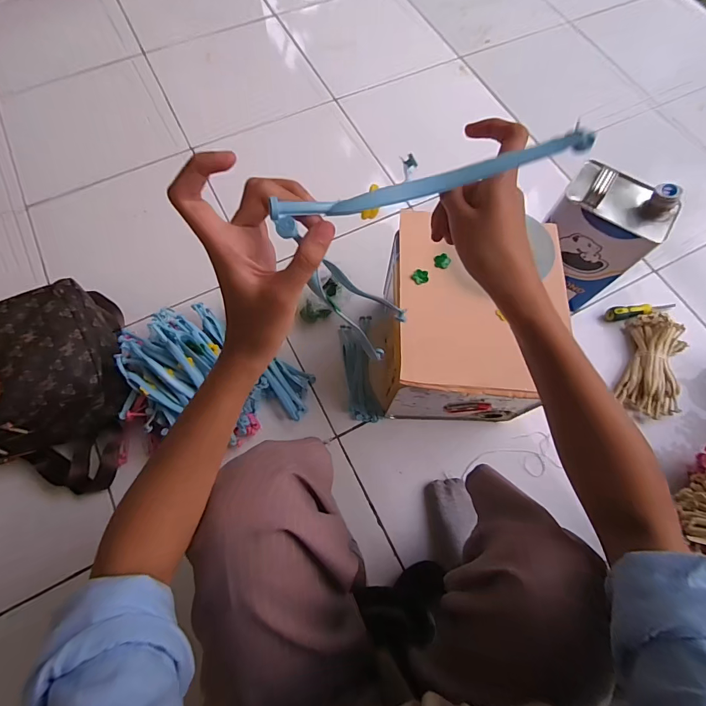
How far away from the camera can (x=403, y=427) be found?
0.70 metres

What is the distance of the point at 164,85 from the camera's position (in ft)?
3.25

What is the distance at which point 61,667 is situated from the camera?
222 millimetres

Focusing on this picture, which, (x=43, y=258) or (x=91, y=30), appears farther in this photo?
(x=91, y=30)

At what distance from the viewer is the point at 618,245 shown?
2.038 ft

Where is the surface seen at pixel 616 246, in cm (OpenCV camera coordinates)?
(43.2, -17.5, 62.4)

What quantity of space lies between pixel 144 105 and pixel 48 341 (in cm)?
71.7

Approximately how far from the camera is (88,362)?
0.62 metres

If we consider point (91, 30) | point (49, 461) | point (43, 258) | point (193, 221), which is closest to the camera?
point (193, 221)

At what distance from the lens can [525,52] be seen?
3.703ft

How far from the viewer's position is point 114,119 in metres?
0.95

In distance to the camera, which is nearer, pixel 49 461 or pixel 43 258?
pixel 49 461

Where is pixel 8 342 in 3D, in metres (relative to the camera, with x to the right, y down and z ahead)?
(-0.528, -0.016, 0.583)

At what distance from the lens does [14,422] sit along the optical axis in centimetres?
58.0

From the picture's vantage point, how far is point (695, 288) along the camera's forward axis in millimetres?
1195

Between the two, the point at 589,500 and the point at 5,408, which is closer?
the point at 589,500

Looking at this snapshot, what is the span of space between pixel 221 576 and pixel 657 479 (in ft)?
1.10

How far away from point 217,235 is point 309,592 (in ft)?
0.98

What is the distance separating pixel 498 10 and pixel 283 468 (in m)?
1.51

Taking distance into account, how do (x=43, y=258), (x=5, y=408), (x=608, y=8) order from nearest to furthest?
(x=5, y=408) < (x=43, y=258) < (x=608, y=8)

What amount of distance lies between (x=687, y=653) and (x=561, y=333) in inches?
7.53

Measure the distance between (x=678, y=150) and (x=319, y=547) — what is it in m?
1.34

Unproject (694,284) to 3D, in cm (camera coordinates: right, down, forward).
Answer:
(106.9, -21.4, 119.3)
